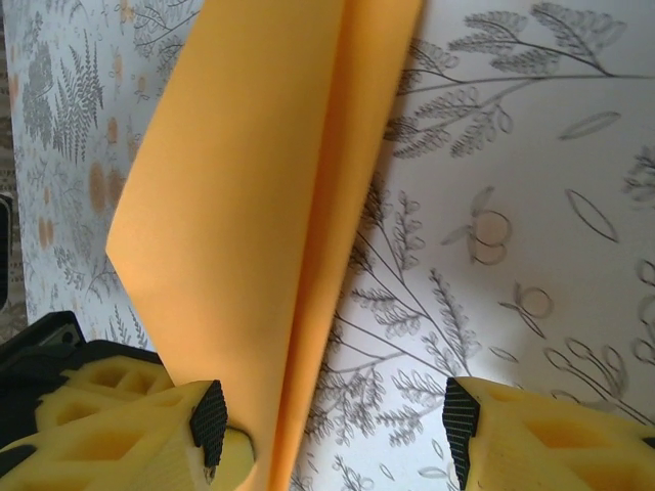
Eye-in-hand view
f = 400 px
Q: What's the range from the camera to point (404, 20) in centimetres? Answer in JSON.
A: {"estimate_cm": 10.7}
Q: I'd like the distance from the camera to the sheet at (256, 205). (in centimetres) Answer in JSON.
A: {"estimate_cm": 10.0}
Q: what depth is point (481, 84) at
(in centimetres) Answer in JSON.
A: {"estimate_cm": 9.8}
